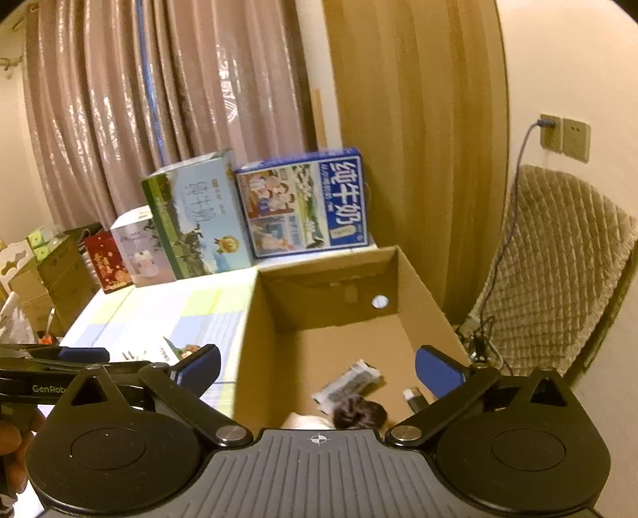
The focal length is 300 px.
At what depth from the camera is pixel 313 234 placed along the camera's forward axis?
683mm

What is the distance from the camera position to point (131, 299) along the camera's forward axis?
2.116 ft

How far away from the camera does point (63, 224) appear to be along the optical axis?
1444 mm

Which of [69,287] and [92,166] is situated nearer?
[69,287]

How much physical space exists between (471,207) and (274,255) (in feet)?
1.890

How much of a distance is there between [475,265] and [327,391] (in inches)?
29.47

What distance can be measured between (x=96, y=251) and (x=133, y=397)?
2.504 feet

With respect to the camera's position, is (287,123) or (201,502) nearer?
(201,502)

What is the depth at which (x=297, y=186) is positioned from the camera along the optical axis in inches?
24.50

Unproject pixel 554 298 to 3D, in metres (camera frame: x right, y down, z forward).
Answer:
(0.538, 0.053, 0.525)

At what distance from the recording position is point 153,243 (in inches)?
24.69

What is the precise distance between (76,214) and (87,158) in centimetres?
44.5

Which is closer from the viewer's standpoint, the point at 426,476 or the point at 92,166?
the point at 426,476

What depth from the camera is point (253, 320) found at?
0.356 metres

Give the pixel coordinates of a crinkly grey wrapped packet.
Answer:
(351, 383)

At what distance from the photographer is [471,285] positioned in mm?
926

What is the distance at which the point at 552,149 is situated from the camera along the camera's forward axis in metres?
0.506

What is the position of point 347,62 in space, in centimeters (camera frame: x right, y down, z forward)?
(6.7, -49.0, 55.7)
